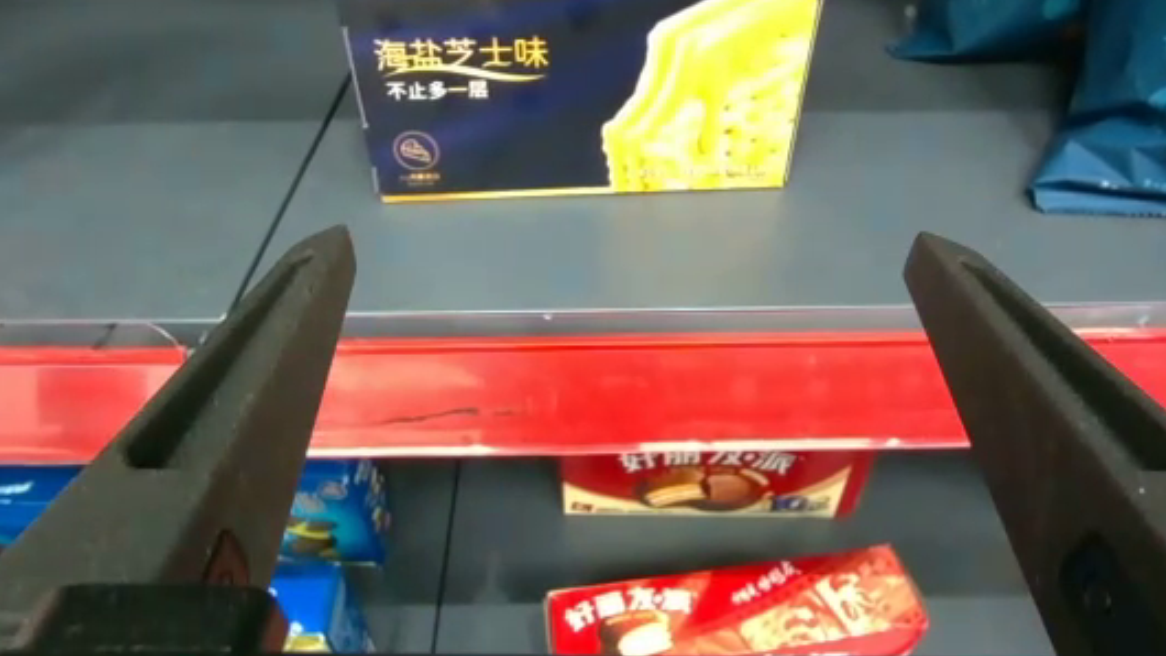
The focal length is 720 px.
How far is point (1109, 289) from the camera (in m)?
0.234
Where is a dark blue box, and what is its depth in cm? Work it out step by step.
Pixel: (577, 42)
Edges: (346, 47), (816, 30)
Size in pixels = sqrt((816 - 346)^2 + (47 - 30)^2) = 470 px
Physical size ≈ 15.7 cm
Distance from the camera = focal length * physical size / size in pixels = 720 * 15.7 / 470 = 24.1 cm
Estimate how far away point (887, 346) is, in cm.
22.6
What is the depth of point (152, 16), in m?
0.419
